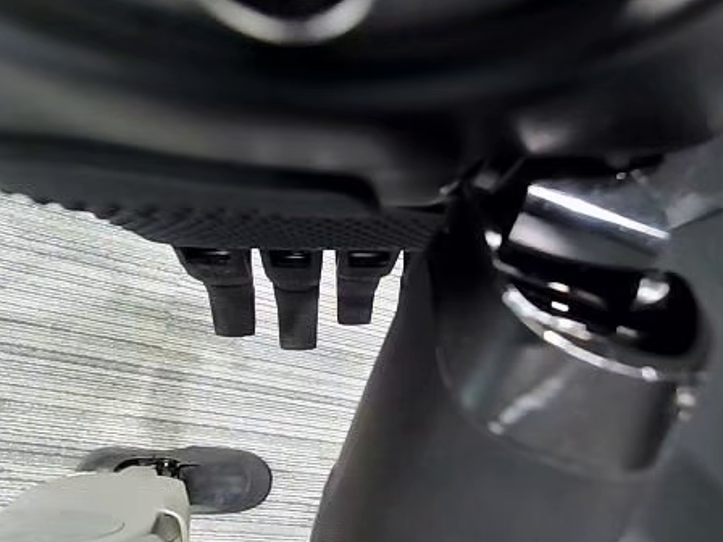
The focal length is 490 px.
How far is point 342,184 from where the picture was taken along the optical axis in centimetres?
6.8

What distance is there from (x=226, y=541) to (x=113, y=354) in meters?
0.256

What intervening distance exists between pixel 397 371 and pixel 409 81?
0.184ft

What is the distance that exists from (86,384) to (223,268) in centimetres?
50.0

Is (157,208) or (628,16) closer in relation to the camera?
(628,16)

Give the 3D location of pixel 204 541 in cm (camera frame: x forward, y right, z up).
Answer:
(55.4, -18.4, -31.6)

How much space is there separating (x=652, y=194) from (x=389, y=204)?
39 millimetres

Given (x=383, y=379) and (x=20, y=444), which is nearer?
(x=383, y=379)

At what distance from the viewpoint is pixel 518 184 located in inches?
2.83

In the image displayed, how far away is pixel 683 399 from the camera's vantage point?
0.072 metres

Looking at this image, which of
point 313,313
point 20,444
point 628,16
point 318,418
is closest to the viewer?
point 628,16

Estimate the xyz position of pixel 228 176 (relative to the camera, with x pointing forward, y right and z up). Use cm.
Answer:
(6.6, -1.8, 1.2)

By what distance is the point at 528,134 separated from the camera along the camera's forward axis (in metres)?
0.062

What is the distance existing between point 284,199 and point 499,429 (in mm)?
49

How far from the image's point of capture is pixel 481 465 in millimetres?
79

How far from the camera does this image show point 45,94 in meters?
0.056

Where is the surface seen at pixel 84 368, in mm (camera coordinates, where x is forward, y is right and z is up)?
(531, -301, -107)

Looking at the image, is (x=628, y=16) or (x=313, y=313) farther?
(x=313, y=313)

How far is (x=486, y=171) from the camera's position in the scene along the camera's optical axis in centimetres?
6.9

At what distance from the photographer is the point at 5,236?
0.520m

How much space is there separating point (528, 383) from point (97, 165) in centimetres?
6.7

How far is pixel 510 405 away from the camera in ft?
0.247

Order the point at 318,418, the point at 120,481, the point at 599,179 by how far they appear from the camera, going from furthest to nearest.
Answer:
the point at 318,418, the point at 120,481, the point at 599,179
